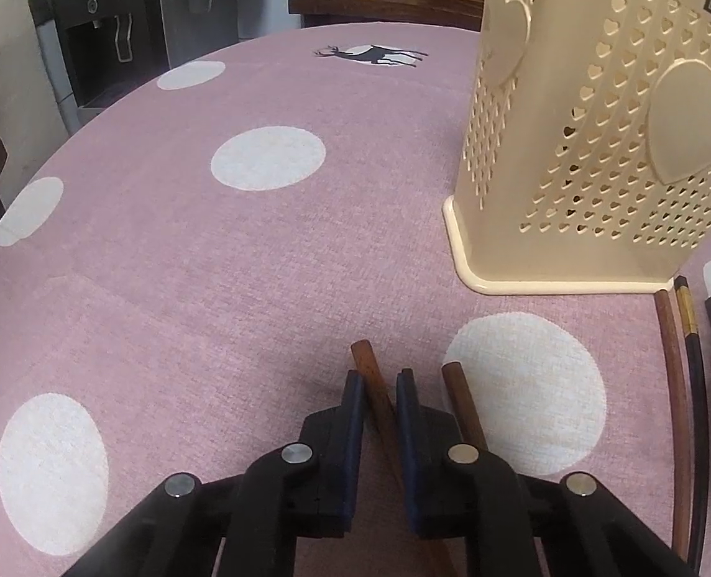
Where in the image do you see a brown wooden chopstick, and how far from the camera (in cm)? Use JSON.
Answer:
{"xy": [380, 408], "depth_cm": 12.5}

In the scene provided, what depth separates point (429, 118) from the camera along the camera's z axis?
249mm

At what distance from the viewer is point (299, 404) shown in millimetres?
128

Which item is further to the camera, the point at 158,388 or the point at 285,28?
the point at 285,28

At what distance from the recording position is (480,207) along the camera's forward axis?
138mm

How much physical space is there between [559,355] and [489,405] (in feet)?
0.13

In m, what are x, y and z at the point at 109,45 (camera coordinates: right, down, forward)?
(-0.509, -0.485, 0.530)

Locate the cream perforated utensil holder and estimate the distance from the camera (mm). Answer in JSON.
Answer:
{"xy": [616, 134], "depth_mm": 89}

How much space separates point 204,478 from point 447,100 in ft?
0.96

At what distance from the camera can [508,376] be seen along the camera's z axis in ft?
0.44

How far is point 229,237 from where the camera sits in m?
0.17

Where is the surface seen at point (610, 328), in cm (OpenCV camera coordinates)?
(11.6, 1.9, 14.6)

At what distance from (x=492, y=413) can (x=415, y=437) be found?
0.06m

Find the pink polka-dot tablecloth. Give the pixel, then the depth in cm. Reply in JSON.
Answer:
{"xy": [162, 272], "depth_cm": 16.2}

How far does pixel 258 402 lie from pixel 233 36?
881mm

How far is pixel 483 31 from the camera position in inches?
4.47

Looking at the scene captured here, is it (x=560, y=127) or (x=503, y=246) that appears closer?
(x=560, y=127)

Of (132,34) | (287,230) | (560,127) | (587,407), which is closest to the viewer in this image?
(560,127)

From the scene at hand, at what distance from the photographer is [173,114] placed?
0.26 metres

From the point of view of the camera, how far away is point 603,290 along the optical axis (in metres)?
0.15
